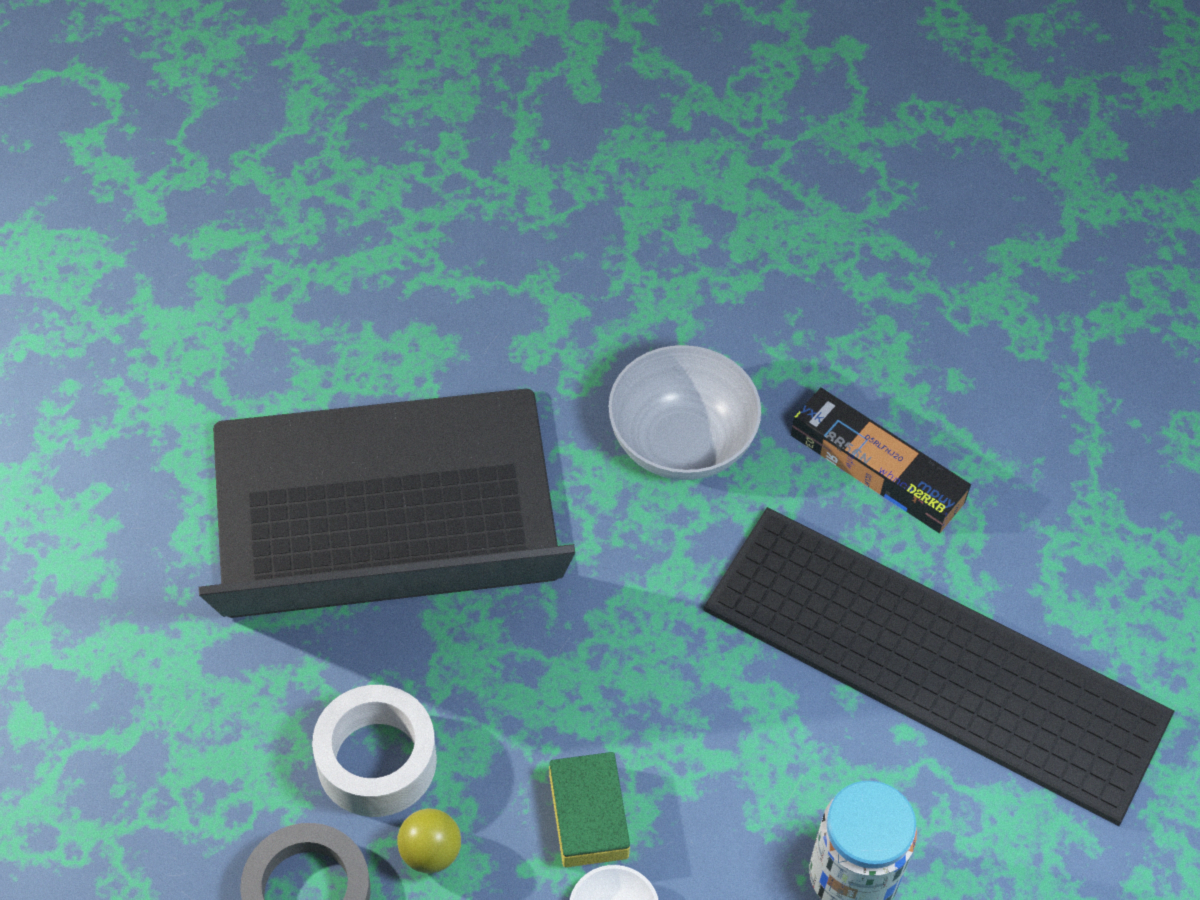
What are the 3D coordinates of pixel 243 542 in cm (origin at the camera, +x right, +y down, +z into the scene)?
(-34.8, 9.0, 204.2)

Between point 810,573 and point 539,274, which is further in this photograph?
point 539,274

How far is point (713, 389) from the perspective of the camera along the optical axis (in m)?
2.138

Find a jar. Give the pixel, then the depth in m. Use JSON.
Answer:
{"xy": [863, 843], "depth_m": 1.768}

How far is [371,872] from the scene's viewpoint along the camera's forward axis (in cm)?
187.6

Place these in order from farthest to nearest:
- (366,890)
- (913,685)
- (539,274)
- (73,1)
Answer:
(73,1), (539,274), (913,685), (366,890)

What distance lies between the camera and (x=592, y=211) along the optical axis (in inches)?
90.07

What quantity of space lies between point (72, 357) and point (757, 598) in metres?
0.755

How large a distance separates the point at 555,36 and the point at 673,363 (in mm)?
505

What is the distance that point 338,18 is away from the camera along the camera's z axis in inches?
95.81

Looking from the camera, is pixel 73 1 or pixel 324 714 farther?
pixel 73 1

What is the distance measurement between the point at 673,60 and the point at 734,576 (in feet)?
2.260

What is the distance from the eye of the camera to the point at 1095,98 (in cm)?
239.2

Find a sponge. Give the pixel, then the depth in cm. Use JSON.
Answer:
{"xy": [589, 809], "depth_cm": 187.8}

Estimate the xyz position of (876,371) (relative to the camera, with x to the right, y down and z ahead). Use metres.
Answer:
(0.288, -0.082, 2.181)

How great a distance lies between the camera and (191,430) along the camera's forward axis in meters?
2.124

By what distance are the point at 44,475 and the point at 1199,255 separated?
1244mm

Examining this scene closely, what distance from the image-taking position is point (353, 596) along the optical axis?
1.965m

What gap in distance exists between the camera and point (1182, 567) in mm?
2063
